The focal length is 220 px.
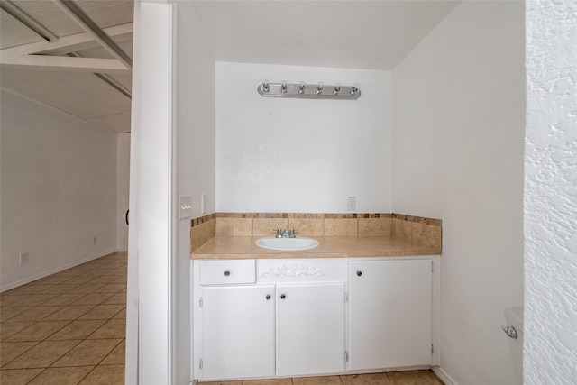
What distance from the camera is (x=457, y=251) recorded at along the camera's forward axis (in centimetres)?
136

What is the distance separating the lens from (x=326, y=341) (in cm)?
143

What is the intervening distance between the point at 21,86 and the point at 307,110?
336 cm

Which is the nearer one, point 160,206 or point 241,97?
point 160,206

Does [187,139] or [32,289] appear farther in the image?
[32,289]

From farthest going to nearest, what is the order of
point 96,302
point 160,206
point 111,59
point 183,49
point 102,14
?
point 96,302
point 111,59
point 102,14
point 183,49
point 160,206

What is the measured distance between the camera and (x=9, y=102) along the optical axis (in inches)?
106

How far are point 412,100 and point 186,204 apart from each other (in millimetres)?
1822

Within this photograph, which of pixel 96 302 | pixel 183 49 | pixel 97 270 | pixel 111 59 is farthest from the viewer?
pixel 97 270

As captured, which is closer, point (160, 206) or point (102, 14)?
point (160, 206)

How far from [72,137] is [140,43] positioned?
3.64 metres

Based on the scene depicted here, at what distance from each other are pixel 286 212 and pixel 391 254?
0.90 meters

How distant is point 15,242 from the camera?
2.75m

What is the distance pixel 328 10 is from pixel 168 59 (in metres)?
1.02

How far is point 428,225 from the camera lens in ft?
5.16

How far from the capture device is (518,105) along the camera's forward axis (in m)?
1.02

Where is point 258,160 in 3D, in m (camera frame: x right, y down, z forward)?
(-0.26, -0.28, 1.97)

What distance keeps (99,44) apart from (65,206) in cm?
282

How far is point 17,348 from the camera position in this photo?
5.64 feet

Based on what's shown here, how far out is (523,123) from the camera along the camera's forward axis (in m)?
1.03

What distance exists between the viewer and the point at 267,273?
4.63 ft

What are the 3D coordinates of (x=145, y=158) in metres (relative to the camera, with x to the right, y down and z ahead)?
(-0.67, -0.16, 1.06)

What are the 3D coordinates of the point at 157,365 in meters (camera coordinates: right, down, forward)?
(-0.61, 0.81, 1.05)
